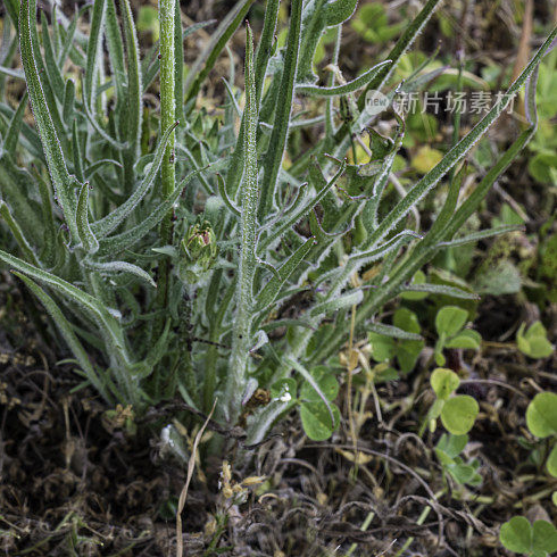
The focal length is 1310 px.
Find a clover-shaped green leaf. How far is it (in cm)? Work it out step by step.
Position in the image: (319, 405)
Edge pixels: (318, 440), (321, 367)
Apparent span = sqrt((321 - 318)^2 + (440 - 367)^2) = 73 px
Physical span: about 2.0 cm
Distance = focal length * physical span / apparent span = 1310 * 2.0 / 73 = 35.9 cm
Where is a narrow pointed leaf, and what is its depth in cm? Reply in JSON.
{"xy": [289, 66], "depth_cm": 31.5}
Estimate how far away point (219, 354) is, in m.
0.355
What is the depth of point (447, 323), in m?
0.402
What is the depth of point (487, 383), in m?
0.418
